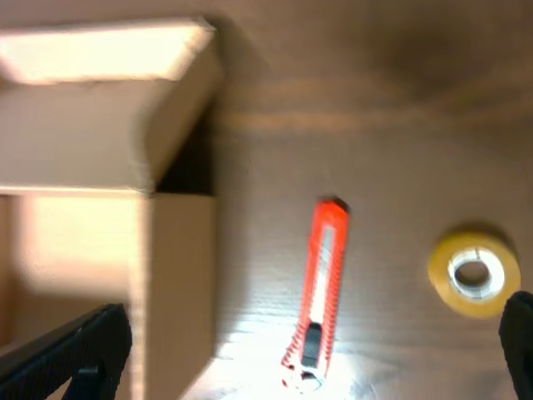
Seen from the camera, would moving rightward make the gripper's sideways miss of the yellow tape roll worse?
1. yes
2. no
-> 2.
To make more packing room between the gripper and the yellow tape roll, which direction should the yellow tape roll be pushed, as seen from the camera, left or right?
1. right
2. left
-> 1.
